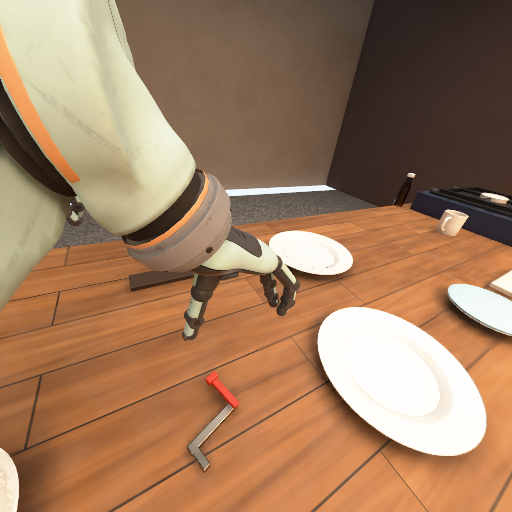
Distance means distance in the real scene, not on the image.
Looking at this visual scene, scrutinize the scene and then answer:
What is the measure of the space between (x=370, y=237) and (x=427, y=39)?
154.84 inches

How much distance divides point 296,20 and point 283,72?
0.582 metres

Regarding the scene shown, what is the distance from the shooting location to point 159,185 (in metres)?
0.094

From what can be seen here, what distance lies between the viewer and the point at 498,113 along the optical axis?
2570mm

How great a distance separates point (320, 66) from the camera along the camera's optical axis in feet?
11.725

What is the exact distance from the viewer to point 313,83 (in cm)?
365.8

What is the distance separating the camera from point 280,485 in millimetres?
264

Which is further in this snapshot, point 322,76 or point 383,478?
point 322,76

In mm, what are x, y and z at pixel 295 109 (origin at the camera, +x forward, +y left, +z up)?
(3734, -650, 2410)

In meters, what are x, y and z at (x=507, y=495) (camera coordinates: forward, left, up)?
(0.278, -0.308, -0.293)

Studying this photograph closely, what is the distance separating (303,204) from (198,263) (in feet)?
12.143

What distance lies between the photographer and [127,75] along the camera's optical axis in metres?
0.081

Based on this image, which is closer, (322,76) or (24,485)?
(24,485)

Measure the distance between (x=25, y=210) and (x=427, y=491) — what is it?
1.494ft

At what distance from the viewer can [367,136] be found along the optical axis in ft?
12.894

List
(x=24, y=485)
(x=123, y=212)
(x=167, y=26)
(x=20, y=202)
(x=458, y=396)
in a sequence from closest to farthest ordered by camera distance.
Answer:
(x=20, y=202) → (x=123, y=212) → (x=24, y=485) → (x=458, y=396) → (x=167, y=26)

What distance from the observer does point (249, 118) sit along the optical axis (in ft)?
11.332

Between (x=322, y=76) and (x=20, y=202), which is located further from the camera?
(x=322, y=76)

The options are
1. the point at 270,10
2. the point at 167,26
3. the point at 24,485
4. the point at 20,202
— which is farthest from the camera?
the point at 270,10

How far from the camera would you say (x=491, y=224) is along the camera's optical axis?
100.7cm

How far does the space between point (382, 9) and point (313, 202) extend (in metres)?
2.963

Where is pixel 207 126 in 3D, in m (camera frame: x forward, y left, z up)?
(3.231, 0.690, 1.843)

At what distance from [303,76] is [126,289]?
14.056 ft
